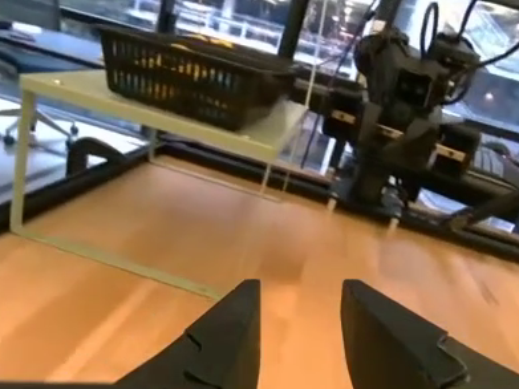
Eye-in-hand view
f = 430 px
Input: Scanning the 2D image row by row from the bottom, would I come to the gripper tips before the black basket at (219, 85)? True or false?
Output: True.
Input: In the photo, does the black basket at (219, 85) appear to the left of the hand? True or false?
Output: True.
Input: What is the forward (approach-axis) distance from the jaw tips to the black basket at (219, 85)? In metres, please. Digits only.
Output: 0.269
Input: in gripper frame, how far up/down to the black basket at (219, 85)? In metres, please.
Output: up 0.042
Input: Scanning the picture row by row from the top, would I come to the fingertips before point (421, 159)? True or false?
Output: False.
